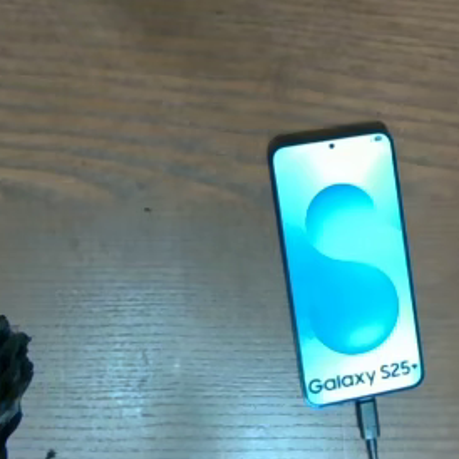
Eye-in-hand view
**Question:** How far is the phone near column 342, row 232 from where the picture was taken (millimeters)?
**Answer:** 319

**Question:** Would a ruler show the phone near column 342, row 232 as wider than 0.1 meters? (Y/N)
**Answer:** N.

